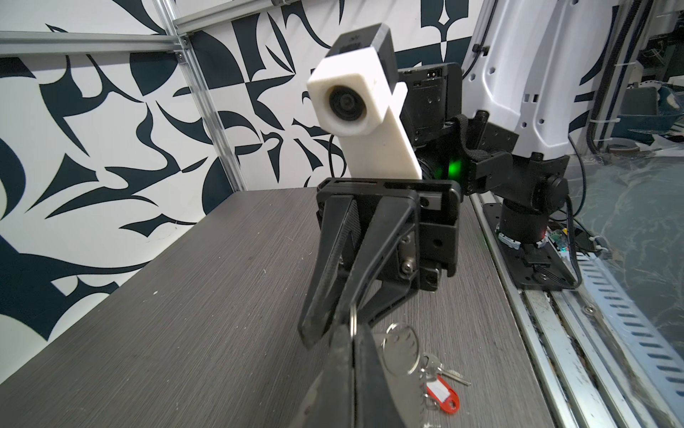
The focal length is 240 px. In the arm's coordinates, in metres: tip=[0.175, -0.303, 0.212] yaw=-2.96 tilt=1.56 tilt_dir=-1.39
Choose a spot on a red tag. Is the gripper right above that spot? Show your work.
Red tag: at (440, 391)
Going straight down, the gripper lands: below the image
Gap right in the image ~ 0.058 m
Gap up in the image ~ 0.074 m
Image right, in the arm's axes = (cos(yaw), sin(yaw)) = (cos(-2.96), sin(-2.96)) = (-0.984, -0.181)
Image up, in the arm's axes = (-sin(yaw), cos(yaw)) = (0.181, -0.984)
Move = gap right * image right + gap up * image up = 0.058 * (-0.984, -0.181) + 0.074 * (0.181, -0.984) = (-0.044, -0.083) m
New position = tip + move = (0.175, -0.303) + (-0.044, -0.083) = (0.131, -0.386) m
Distance to move = sqrt((-0.044)**2 + (-0.083)**2) = 0.094 m
Lined up (within 0.02 m)? 0.094 >= 0.02, so no
